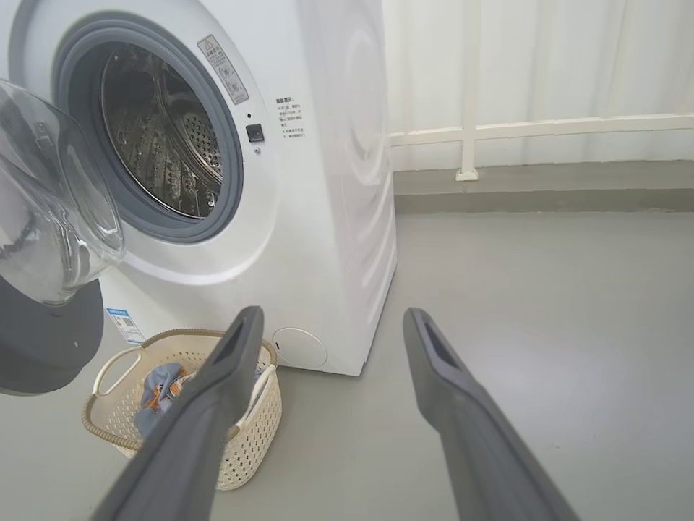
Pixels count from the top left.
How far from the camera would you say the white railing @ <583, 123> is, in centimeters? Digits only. 114.7
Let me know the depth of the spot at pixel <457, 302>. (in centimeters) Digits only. 83.4
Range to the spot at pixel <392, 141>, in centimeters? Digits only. 134.4
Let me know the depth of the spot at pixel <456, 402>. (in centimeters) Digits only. 7.7
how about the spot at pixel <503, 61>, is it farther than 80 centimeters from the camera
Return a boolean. true
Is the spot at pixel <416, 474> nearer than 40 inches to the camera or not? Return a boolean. true
